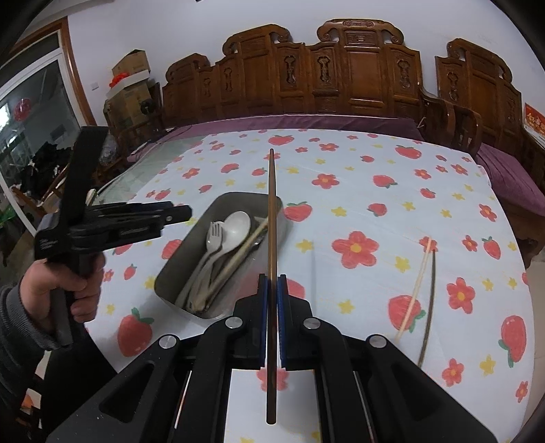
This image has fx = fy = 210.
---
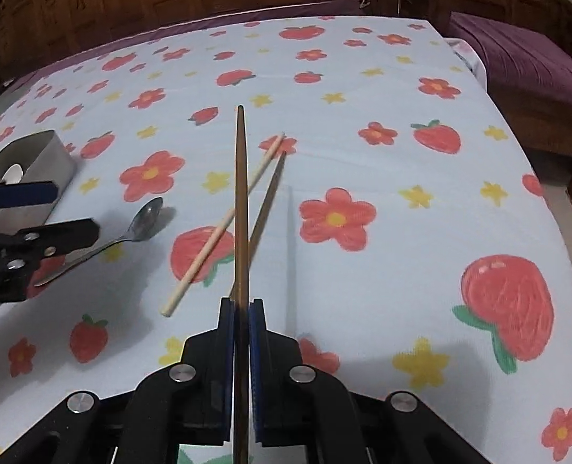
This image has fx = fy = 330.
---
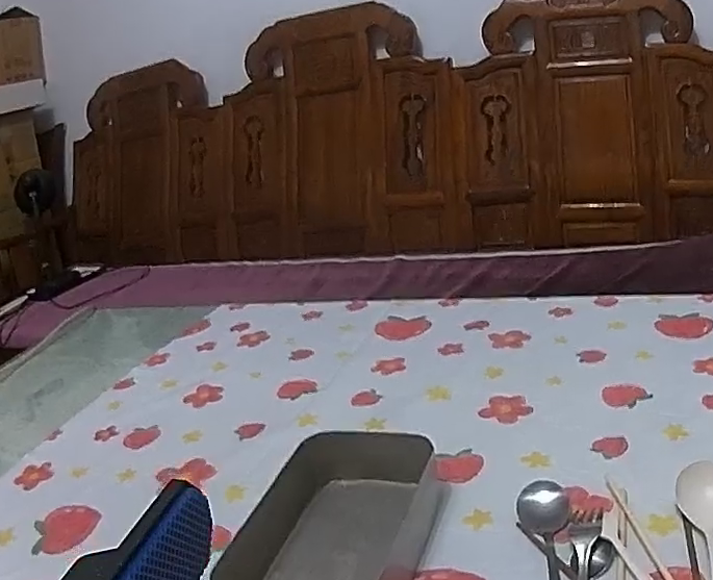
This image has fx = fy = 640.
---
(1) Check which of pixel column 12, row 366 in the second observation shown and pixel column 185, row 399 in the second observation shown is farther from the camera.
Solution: pixel column 12, row 366 in the second observation shown
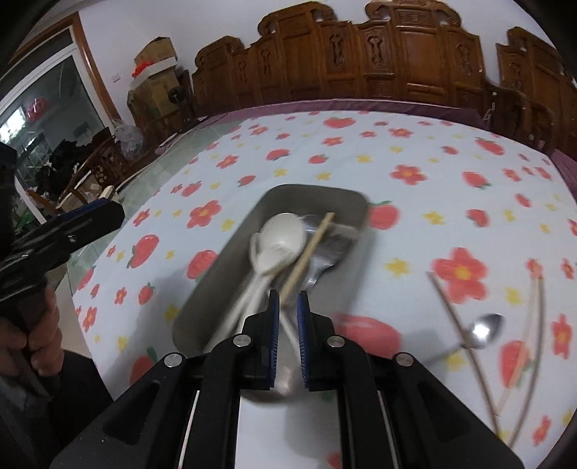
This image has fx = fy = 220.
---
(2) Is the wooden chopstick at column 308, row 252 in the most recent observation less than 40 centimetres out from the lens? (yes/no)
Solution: yes
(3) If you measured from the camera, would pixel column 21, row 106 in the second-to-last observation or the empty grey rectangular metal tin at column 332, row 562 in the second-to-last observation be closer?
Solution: the empty grey rectangular metal tin at column 332, row 562 in the second-to-last observation
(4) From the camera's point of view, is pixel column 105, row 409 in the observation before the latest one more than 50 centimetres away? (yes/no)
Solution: yes
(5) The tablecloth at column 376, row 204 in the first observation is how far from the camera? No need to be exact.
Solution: 35 centimetres
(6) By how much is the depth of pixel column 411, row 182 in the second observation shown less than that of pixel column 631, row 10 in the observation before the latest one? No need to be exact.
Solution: 109 centimetres
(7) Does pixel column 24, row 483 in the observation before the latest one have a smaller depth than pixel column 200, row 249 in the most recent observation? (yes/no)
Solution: no
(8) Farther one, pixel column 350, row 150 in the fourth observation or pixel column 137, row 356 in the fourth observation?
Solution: pixel column 350, row 150 in the fourth observation
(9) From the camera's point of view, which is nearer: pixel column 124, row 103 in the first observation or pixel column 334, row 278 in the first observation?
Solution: pixel column 334, row 278 in the first observation
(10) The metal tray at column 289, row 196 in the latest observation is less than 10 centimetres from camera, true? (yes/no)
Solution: no
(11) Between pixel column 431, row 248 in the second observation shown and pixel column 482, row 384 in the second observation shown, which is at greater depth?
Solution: pixel column 431, row 248 in the second observation shown
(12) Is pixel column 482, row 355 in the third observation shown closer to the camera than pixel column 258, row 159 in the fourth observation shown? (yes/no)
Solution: no
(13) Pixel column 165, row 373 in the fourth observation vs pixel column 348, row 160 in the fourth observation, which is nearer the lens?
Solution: pixel column 165, row 373 in the fourth observation
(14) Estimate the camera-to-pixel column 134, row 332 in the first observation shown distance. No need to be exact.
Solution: 24 centimetres
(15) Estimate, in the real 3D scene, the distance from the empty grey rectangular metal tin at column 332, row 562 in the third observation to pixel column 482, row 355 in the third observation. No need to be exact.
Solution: 37 centimetres
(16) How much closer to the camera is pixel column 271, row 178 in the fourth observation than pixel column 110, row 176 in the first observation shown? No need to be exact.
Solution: 105 centimetres
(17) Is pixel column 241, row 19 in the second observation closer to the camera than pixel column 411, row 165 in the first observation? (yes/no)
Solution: no
